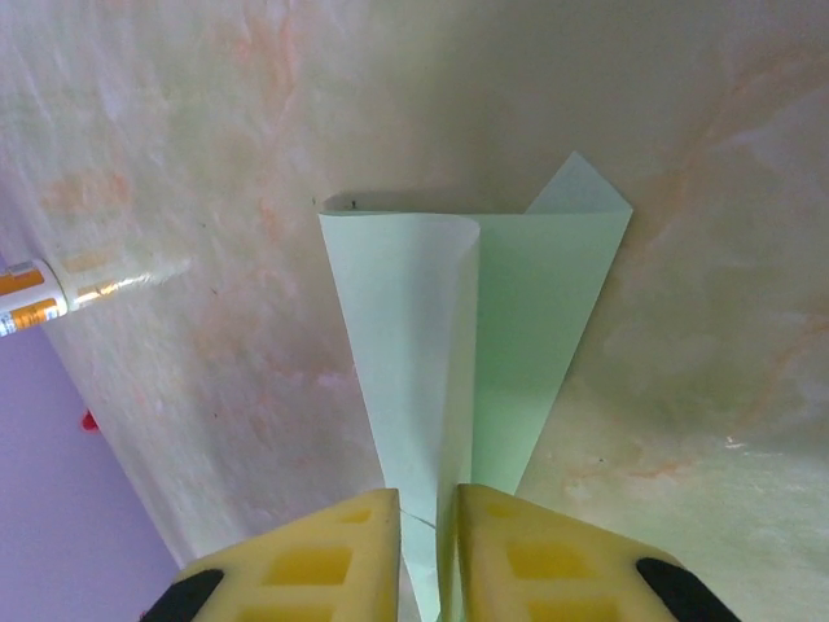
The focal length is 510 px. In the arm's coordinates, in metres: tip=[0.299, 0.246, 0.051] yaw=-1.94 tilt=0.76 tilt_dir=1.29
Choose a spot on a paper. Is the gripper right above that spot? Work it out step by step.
Paper: at (468, 310)
Spot straight below the gripper: (532, 414)
Error right in the picture ≈ -0.016 m
Error up in the picture ≈ 0.023 m
Picture right, in the arm's axes = (cos(yaw), sin(yaw)) = (cos(-1.94), sin(-1.94)) = (-0.361, -0.933)
Picture up, in the arm's axes = (-sin(yaw), cos(yaw)) = (0.933, -0.361)
Move = error right · picture right + error up · picture up = -0.016 · (-0.361, -0.933) + 0.023 · (0.933, -0.361) = (0.027, 0.007) m
Target = tip + move = (0.299, 0.246) + (0.027, 0.007) = (0.326, 0.253) m
Length of the move = √(0.027² + 0.007²) = 0.028 m
Lined up (within 0.02 m)? 0.028 ≥ 0.02, so no
